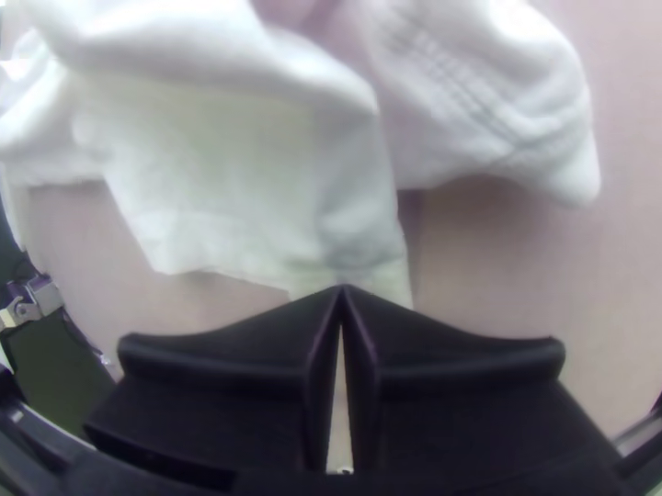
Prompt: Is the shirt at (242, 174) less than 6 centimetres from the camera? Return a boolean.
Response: False

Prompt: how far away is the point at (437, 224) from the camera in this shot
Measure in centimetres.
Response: 11 centimetres

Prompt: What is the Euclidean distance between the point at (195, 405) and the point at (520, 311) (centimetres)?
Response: 12 centimetres

